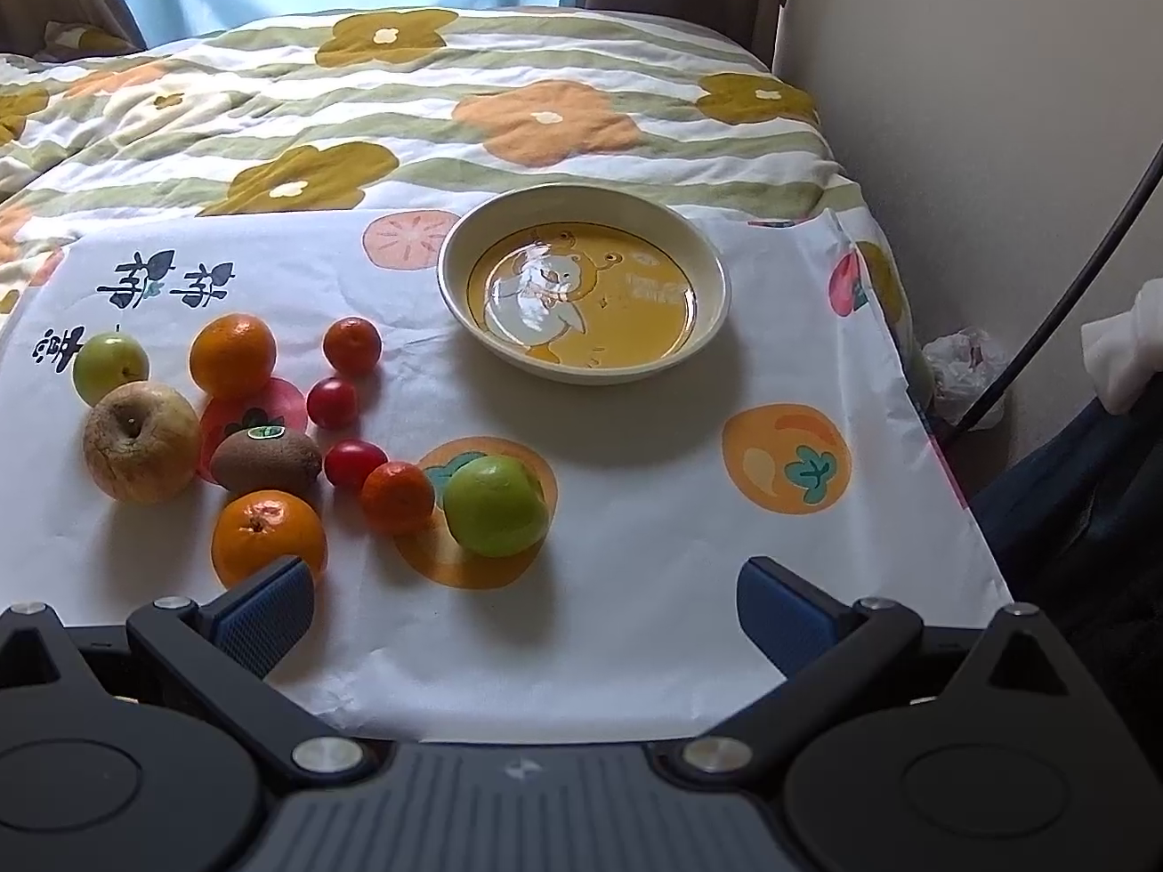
1. If you covered the half of the photo that does show the fuzzy brown kiwi, which half would stay visible, right or left?
right
2. Which side of the wrinkled reddish apple at (x=140, y=440) would you tap to send it toward the middle of the picture, left or right?
left
3. Poking the smooth green apple at (x=496, y=504) so it drifts away from the fuzzy brown kiwi: right or left side, as the camera sees it?
left
